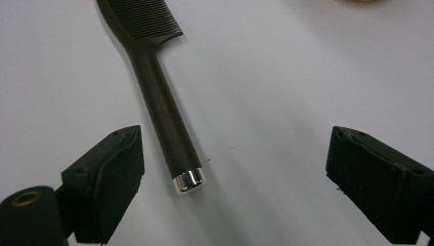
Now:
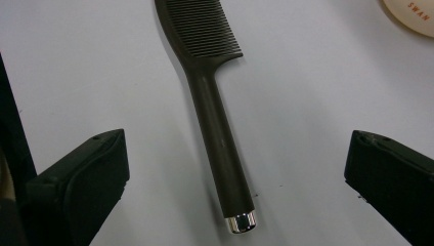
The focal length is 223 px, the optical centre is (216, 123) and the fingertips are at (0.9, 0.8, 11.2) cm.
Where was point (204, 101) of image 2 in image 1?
[145, 75]
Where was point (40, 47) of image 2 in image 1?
out of view
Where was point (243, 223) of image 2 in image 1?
[189, 180]
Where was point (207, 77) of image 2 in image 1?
[147, 54]
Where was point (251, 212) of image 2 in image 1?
[197, 169]
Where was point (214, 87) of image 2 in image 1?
[155, 63]
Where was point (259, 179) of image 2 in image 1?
[209, 145]
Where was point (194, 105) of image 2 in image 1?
[138, 81]
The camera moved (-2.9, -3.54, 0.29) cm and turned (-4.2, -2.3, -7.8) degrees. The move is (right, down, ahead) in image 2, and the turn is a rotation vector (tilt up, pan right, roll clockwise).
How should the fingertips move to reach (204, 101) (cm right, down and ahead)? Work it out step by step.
In image 1: (145, 75)
Lens distortion: small
Corrected for the turn = (145, 75) rotated by (4.2, 2.3, 7.8) degrees = (162, 50)
Parallax in y = 50 - 101 = -51 px
Pixels from centre = 50 - 123 = -73 px
Depth = (focal length * move down - pixels from centre * move ahead) / parallax = (223 * (-3.54) - (-73) * 0.29) / (-51) = (-789.42 - (-21.17)) / (-51) = -768.25 / (-51) = 15.1 cm
Right of the camera = (x - centre x) * depth / focal length = (204 - 216) * 15.1 / 223 = -0.8 cm
Down from the camera = (y - centre y) * depth / focal length = (101 - 123) * 15.1 / 223 = -1.5 cm
Offset = (right, down, depth) - fingertips = (-0.8, -1.5, 15.1) - (0.9, 0.8, 11.2) = (-1.7, -2.3, 3.9) cm
Between the fingers? no
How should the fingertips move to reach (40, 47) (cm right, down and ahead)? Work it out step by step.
In image 1: out of view, so can't triangulate
Depth: about 16.9 cm
Right of the camera: about -13.5 cm
Down from the camera: about -5.8 cm
Offset = (right, down, depth) - fingertips = (-13.5, -5.8, 16.9) - (0.9, 0.8, 11.2) = (-14.4, -6.6, 5.7) cm
Between the fingers? no
